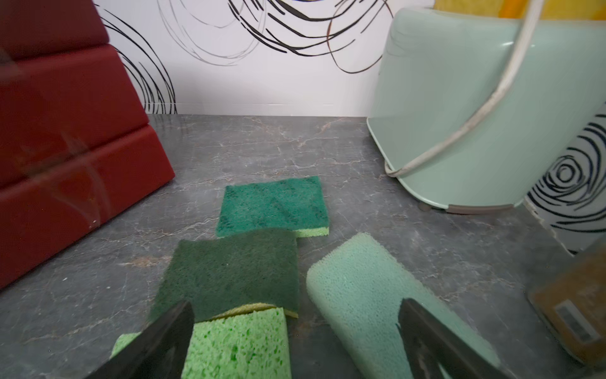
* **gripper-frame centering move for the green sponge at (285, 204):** Left: 0.015 m, down: 0.032 m
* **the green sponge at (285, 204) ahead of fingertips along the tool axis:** 0.141 m
